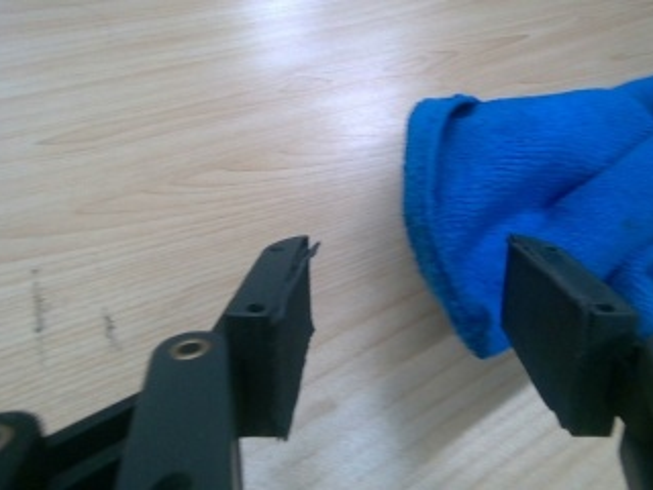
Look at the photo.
(1) What distance separates the table at (x=131, y=123) from the camera?
Solution: roughly 9.3 inches
(2) What's the depth of the surface at (x=345, y=362) in this frame?
Solution: roughly 6.0 inches
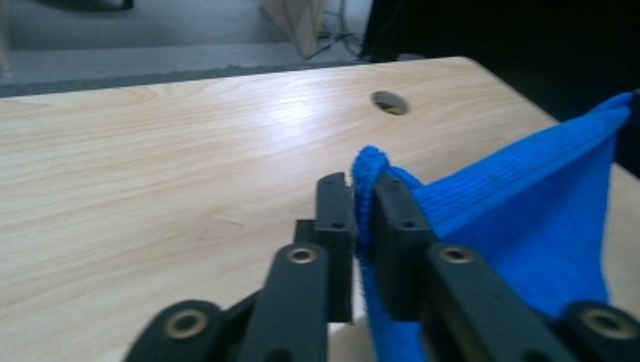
(3) What distance separates the surface at (x=73, y=239) from the camera?
Solution: roughly 8.5 inches
(4) What's the depth of the surface at (x=395, y=119) in this frame?
Solution: roughly 15.6 inches
